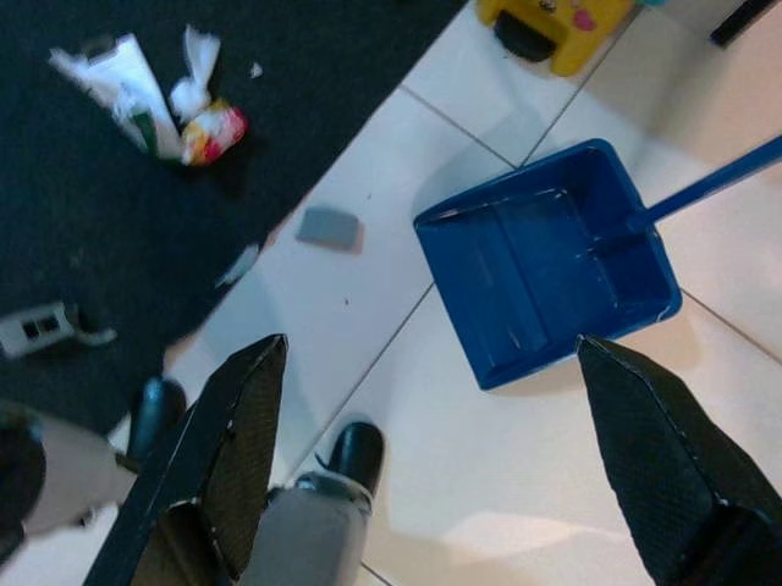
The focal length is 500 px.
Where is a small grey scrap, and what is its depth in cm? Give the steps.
Pixel: (329, 226)
Opposite edges: (302, 220), (362, 238)
Apparent size = sqrt((362 - 302)^2 + (238 - 220)^2) = 63 px
Real size ≈ 9.1 cm
Distance from the camera = focal length * real size / apparent size = 500 * 9.1 / 63 = 72.2 cm
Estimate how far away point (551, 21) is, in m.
0.727
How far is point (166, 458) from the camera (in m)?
0.073
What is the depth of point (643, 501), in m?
0.085
